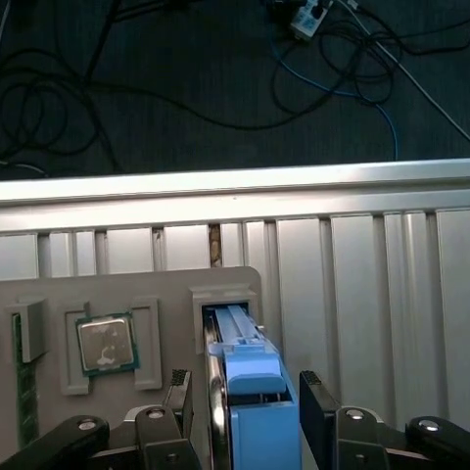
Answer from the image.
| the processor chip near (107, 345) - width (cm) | 4 |
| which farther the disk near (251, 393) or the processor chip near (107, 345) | processor chip |
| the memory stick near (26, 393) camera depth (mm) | 243 |
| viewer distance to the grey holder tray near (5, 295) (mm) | 258 |
